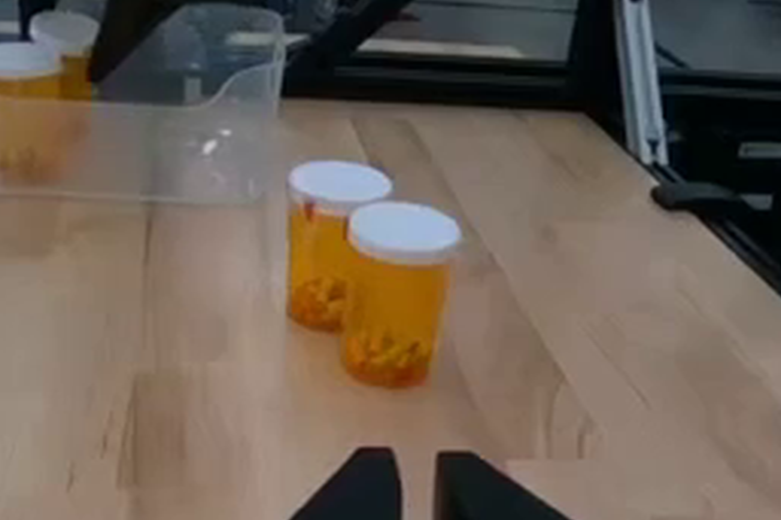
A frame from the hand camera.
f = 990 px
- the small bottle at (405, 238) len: 7.7 cm
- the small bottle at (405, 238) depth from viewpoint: 39.1 cm
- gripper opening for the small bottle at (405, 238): 3.9 cm
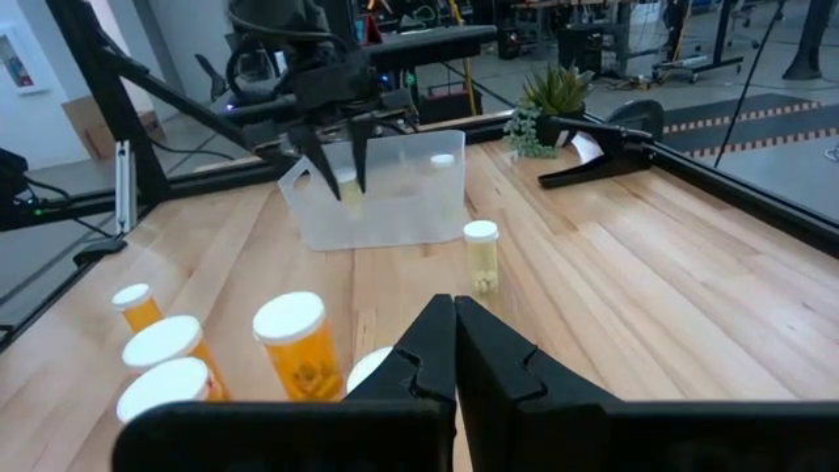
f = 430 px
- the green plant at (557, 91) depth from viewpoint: 60.2 cm
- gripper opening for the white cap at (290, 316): 4.4 cm
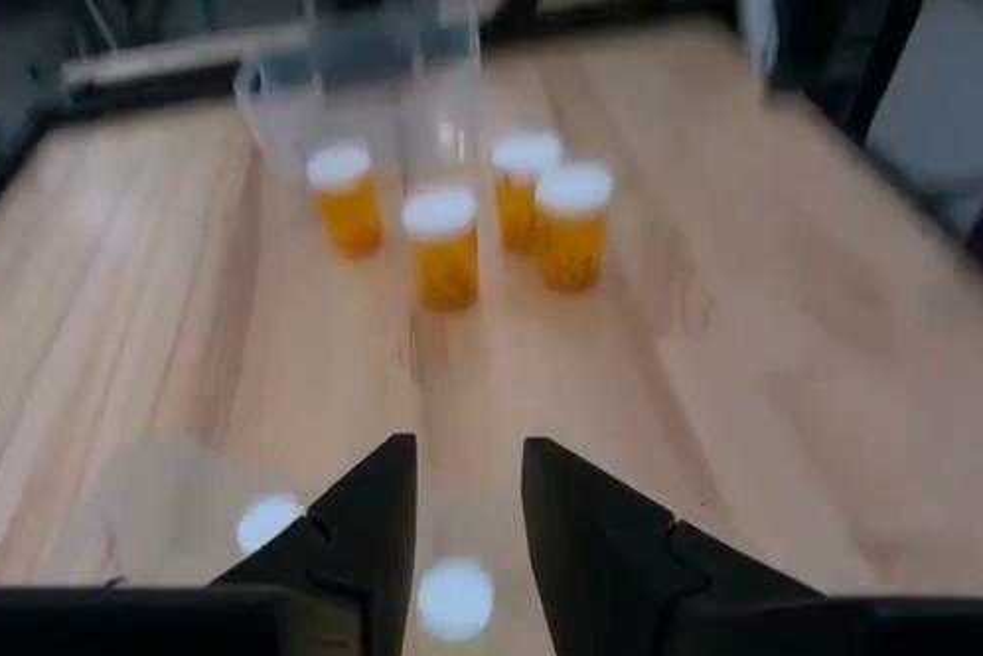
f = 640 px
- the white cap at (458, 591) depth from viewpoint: 22.4 cm
